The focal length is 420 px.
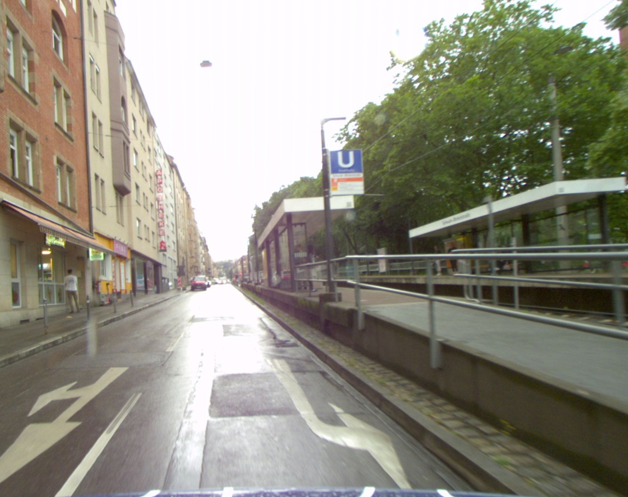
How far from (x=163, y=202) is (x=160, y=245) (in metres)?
8.88

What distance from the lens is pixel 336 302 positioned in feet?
29.5

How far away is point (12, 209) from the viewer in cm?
1145

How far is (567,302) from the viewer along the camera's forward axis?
52.3ft

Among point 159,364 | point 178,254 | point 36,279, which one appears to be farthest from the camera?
point 178,254

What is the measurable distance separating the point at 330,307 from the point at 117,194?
74.4 feet

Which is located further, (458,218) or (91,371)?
(458,218)

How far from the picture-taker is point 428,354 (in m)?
4.84

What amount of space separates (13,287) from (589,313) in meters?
17.3

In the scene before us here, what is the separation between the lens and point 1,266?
10.9 m

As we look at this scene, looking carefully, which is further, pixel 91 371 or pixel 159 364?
pixel 159 364

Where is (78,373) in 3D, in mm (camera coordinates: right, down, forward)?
(-4245, 2236, 6681)

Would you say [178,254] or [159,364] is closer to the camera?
[159,364]

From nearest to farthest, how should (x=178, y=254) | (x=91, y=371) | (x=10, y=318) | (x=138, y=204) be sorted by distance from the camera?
(x=91, y=371) < (x=10, y=318) < (x=138, y=204) < (x=178, y=254)

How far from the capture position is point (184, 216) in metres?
73.7

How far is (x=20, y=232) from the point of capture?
12.3 m

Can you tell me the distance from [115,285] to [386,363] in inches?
851

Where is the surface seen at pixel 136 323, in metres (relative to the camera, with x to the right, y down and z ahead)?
(-6.76, 2.81, 14.58)

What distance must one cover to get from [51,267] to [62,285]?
9.21 feet

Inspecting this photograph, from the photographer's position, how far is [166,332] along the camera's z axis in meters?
12.1

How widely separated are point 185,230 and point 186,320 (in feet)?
203

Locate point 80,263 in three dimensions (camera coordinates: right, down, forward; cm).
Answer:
(-1134, 66, 1830)

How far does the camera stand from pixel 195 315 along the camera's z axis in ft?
56.2
